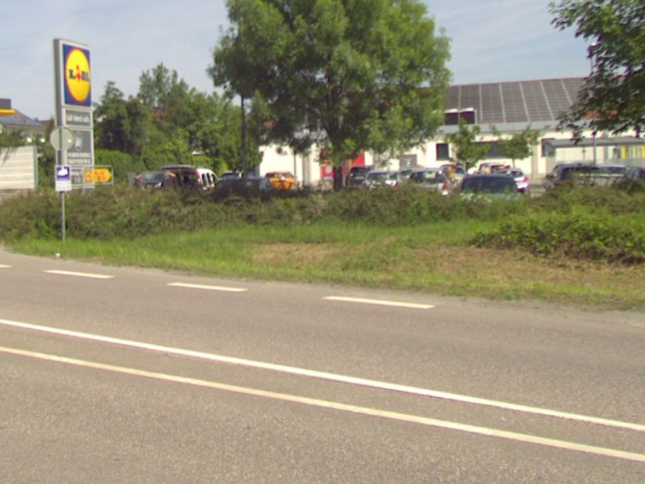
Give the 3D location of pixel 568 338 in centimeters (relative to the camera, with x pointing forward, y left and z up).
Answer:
(869, -221, -84)

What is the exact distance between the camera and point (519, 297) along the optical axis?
1151 centimetres

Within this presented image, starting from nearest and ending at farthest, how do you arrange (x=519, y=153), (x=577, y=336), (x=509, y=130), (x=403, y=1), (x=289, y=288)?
(x=577, y=336) → (x=289, y=288) → (x=403, y=1) → (x=519, y=153) → (x=509, y=130)

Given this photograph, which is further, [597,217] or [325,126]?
[325,126]

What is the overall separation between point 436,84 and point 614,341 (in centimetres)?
1588

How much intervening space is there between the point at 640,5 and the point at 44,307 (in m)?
14.9

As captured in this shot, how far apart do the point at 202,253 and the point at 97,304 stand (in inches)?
298

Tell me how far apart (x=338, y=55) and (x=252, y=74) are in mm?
2110

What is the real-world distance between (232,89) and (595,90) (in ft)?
27.3

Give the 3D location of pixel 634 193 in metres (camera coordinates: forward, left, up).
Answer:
(20.15, -6.49, 1.05)

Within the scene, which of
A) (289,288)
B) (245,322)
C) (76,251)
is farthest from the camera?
(76,251)

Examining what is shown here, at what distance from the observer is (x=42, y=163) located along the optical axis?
6512 centimetres

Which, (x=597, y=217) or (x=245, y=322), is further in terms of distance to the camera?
(x=597, y=217)

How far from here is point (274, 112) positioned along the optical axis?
787 inches

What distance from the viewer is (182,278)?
14.5 meters

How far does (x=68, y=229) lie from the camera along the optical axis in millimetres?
21419

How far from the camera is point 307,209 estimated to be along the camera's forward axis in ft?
67.4

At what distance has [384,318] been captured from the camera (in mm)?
10022

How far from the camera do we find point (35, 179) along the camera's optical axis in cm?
6248

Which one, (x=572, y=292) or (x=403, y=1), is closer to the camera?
(x=572, y=292)

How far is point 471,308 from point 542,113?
222 ft

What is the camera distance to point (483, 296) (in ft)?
38.5

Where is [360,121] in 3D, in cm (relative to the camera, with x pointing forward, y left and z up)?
(2270, -90, 300)
